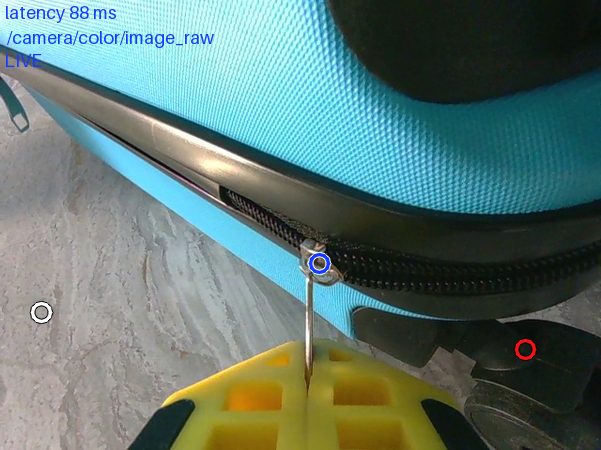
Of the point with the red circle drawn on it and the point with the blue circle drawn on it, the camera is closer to the point with the blue circle drawn on it.
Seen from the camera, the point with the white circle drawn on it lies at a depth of 22.3 centimeters.
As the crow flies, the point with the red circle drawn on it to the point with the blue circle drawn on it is 9.1 centimeters.
